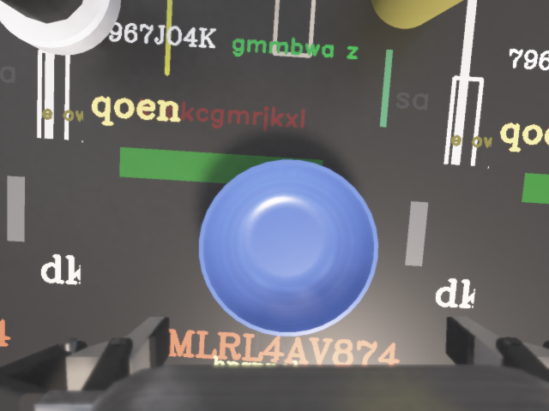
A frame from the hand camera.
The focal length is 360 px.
What is the true 3D distance from point column 15, row 338 to the bowl at column 288, row 247, in centimeters? Return JSON. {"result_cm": 23.8}
How far is the bowl at column 288, row 247 from where the picture was taken, in centimeters? Return JSON. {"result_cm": 29.2}
Range to point column 452, row 348, in centimeters? Return JSON. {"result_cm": 12.8}
Point column 129, row 148 — depth, in centimeters? Return JSON. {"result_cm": 28.9}
